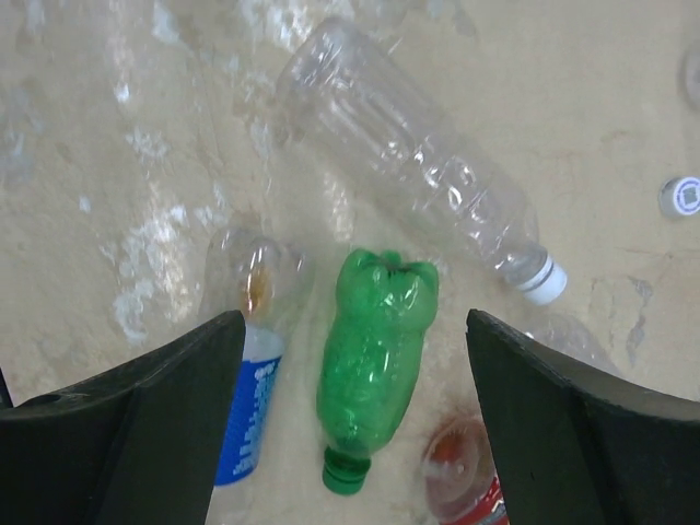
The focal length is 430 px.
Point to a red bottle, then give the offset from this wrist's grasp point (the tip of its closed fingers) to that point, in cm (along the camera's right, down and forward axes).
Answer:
(465,476), offset (6.8, 11.2, 11.9)

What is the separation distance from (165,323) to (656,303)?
0.369 m

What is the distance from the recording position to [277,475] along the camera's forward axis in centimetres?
29.9

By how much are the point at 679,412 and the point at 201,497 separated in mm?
106

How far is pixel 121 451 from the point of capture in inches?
2.88

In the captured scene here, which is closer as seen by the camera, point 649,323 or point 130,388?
point 130,388

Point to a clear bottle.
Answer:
(416,164)

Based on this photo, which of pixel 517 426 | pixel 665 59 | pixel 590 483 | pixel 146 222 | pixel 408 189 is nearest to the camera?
pixel 590 483

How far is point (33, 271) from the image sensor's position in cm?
25.6

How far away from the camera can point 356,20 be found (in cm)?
27.3

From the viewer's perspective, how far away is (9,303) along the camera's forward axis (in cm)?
25.5

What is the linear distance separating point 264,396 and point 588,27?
1.089 feet

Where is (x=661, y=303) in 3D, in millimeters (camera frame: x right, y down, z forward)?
(243, 28, 342)

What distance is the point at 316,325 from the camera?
0.292 m

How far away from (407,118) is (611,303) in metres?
0.214

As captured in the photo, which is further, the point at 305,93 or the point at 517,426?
the point at 305,93

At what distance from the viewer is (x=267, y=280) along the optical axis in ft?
0.757

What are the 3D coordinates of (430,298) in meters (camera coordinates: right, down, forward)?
(0.041, 0.016, 0.245)

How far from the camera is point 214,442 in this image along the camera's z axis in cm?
11.9
